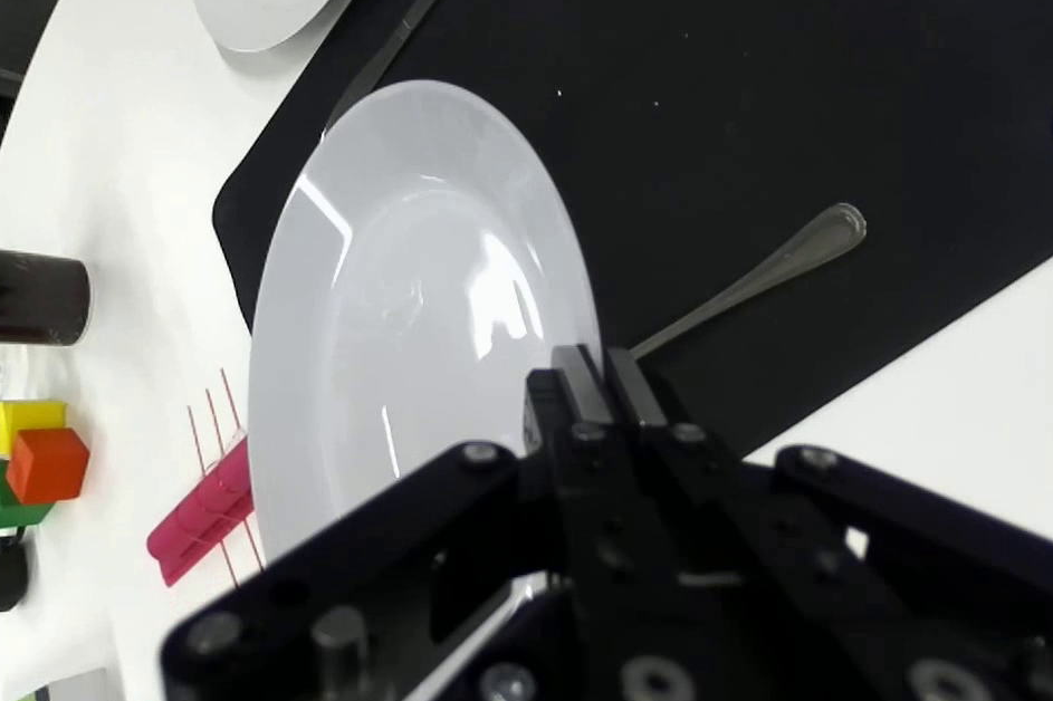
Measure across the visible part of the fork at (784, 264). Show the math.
Real span ≈ 9.4 cm
Edge pixels: (660, 348), (861, 214)
Apparent span = √((861 − 660)² + (348 − 214)²) = 242 px
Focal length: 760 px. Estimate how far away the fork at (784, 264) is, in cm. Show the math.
Distance = focal length × real span / apparent span = 760 × 9.4 / 242 = 29.5 cm
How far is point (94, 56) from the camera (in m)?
0.781
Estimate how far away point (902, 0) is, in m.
0.285
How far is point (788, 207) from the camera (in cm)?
30.5
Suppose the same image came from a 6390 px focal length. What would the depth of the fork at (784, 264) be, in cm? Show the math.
Distance = focal length × real span / apparent span = 6390 × 9.4 / 242 = 248.2 cm
